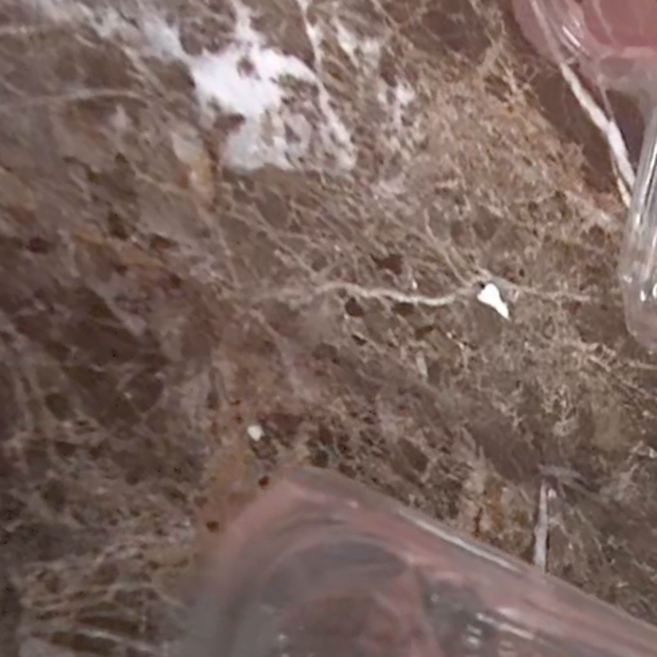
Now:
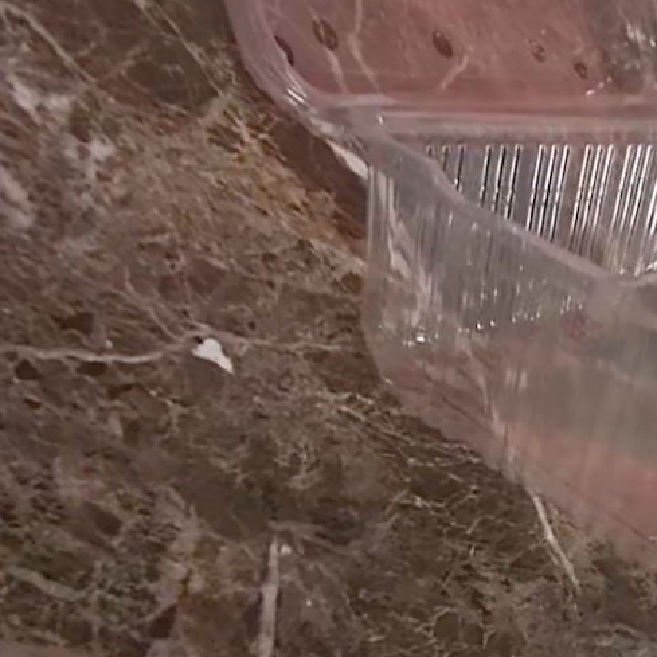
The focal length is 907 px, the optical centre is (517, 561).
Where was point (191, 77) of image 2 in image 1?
[470, 26]
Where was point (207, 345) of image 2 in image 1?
[488, 291]
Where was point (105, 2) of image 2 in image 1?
out of view
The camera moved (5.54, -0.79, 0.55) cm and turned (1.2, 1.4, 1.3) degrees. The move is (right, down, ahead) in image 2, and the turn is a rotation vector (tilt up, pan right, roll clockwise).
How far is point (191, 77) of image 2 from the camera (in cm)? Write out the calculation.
Match in image 1: (470, 26)
Lens distortion: small, but non-square pixels can throw off triangulation
Depth ≈ 20.5 cm
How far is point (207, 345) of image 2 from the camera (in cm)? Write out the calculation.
Match in image 1: (488, 291)
Lens distortion: small, but non-square pixels can throw off triangulation
Depth ≈ 19.8 cm
